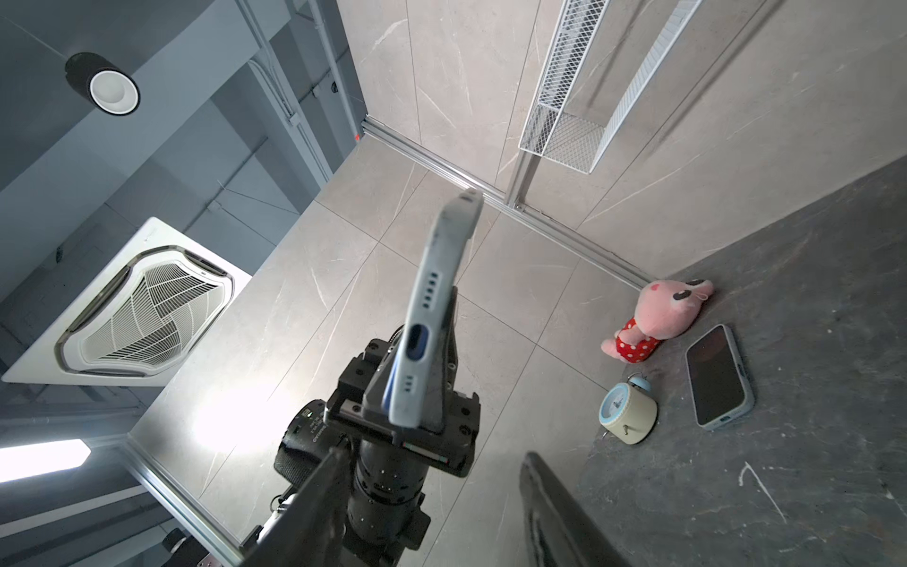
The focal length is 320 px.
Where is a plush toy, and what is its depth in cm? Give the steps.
Position in the image: (669, 304)
Edge pixels: (626, 361), (684, 282)
Apparent size = sqrt((684 - 626)^2 + (361 - 282)^2) = 98 px
True size: about 17.6 cm
Depth = focal length * true size / apparent size = 320 * 17.6 / 98 = 57.5 cm
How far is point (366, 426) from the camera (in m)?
0.21
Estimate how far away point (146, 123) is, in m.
1.65
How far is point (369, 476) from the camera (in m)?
0.22
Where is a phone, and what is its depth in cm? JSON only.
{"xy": [719, 384], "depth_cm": 42.3}
